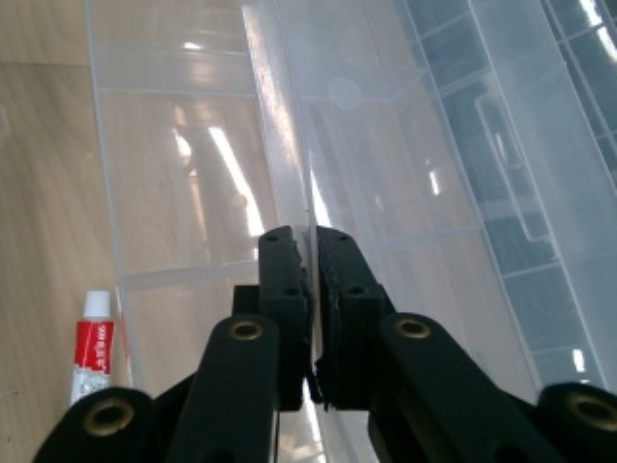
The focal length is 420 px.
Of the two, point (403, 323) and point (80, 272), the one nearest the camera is point (403, 323).
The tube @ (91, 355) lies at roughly 8.8 inches from the camera.
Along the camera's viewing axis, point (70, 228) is 10.1 inches out.
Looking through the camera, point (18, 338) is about 8.9 inches away.
